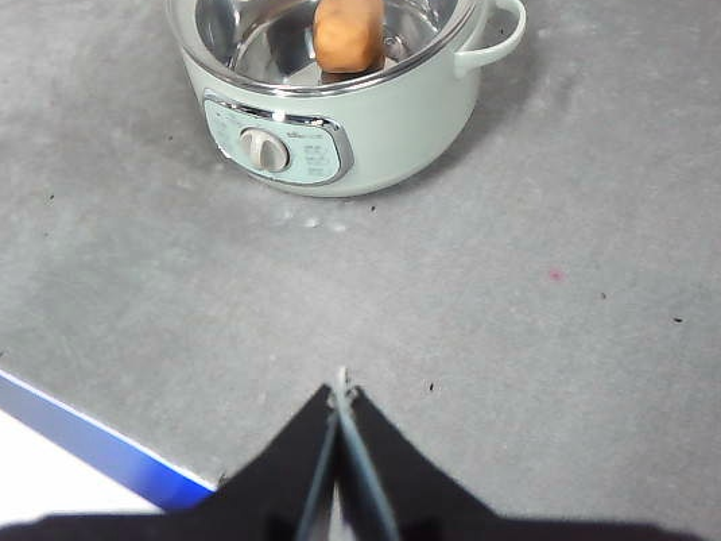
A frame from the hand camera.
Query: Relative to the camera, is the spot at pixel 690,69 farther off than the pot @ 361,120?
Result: yes
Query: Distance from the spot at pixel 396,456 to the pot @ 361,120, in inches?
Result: approx. 14.2in
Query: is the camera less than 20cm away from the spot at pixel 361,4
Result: no
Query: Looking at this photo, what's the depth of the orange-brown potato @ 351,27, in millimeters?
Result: approx. 490mm
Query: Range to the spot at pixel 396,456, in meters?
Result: approx. 0.096m
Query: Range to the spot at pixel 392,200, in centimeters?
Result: approx. 52.3cm
